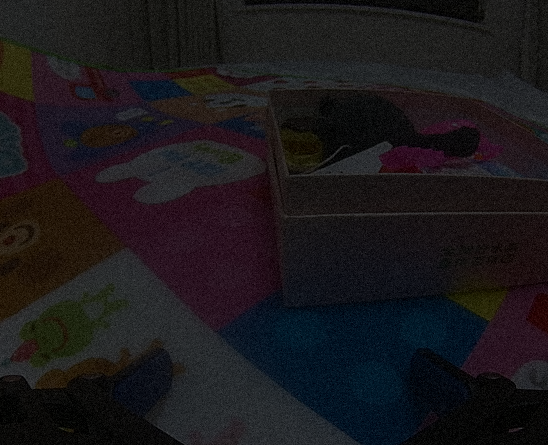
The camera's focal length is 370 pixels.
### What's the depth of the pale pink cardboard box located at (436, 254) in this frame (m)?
0.163

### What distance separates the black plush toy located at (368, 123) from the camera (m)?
0.251

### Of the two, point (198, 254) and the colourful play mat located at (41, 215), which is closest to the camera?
point (198, 254)

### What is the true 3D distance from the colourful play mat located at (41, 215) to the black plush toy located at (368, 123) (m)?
0.275

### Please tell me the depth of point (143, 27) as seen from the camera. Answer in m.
1.751

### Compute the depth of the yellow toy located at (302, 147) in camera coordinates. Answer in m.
0.273

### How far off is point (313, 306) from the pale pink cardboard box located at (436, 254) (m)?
0.065

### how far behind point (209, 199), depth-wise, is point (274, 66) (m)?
0.739

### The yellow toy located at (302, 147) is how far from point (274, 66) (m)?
0.845

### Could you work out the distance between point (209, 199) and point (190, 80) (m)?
0.519

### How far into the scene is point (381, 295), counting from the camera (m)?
0.174

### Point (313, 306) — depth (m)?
0.177

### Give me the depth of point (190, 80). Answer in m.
0.703

